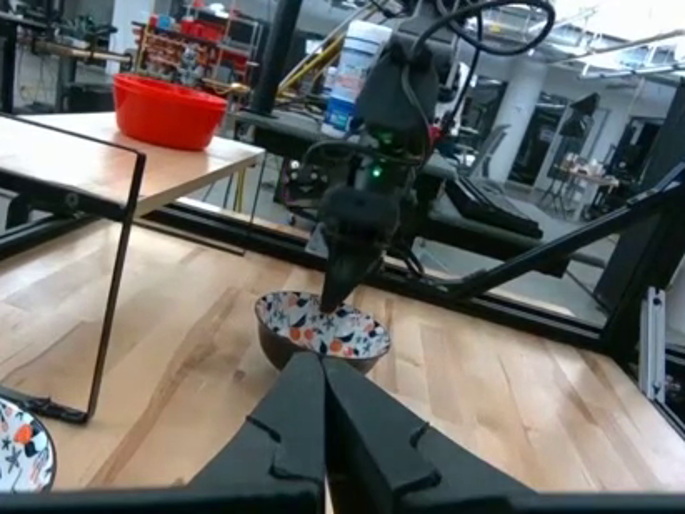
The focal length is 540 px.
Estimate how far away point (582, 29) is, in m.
4.246
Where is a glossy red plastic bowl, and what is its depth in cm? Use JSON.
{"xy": [167, 114], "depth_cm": 68.3}
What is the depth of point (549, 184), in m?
4.429
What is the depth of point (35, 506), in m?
0.035
